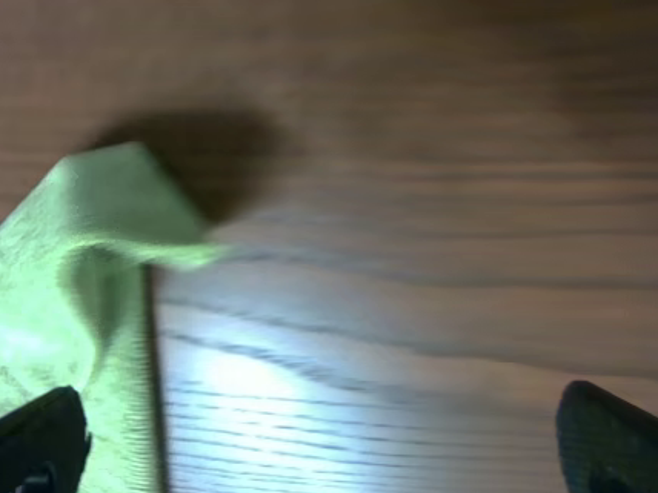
The cloth at column 31, row 327, relative to the gripper: left side or right side? left
How deep is the cloth at column 31, row 327 relative to the fingertips, in the gripper's pointing direction in inches? roughly 4.0 inches
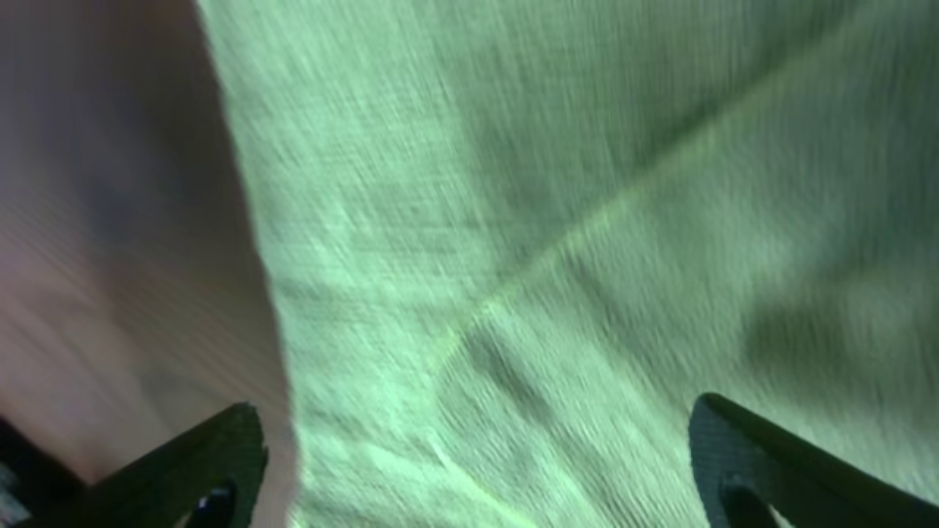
The cloth at column 594, row 195, relative to the gripper: left side or right side? right
How deep is the cloth at column 594, row 195 relative to the fingertips, in the gripper's pointing direction in inches? roughly 1.7 inches
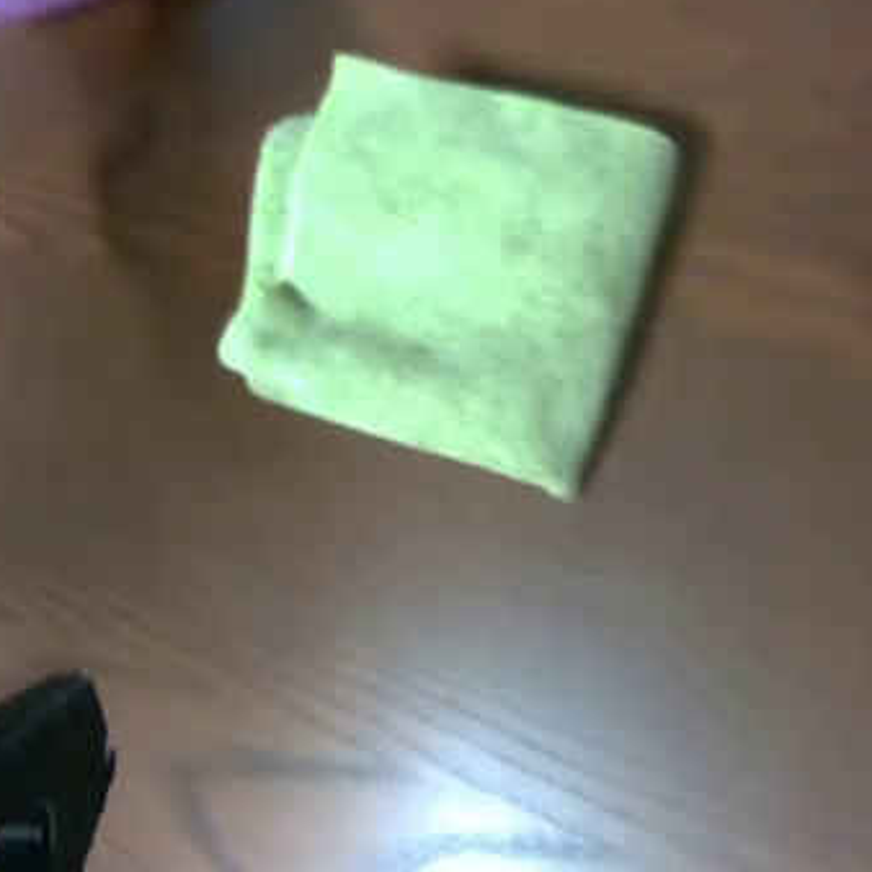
The cloth at column 463, row 199, relative to the gripper: left side or right side? left
How deep is the cloth at column 463, row 199 relative to the fingertips, in the gripper's pointing direction in inches? roughly 9.1 inches
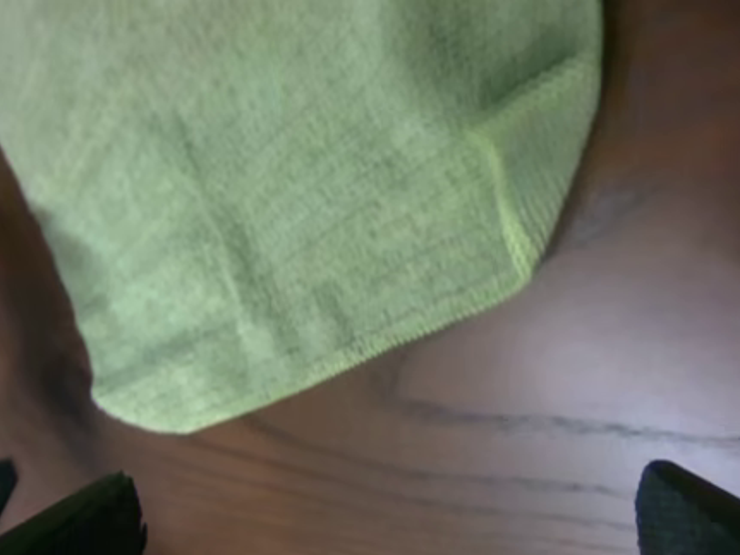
The cloth at column 296, row 160, relative to the gripper: left side or right side? left
How deep is the cloth at column 296, row 160 relative to the fingertips, in the gripper's pointing direction in inches? roughly 4.5 inches
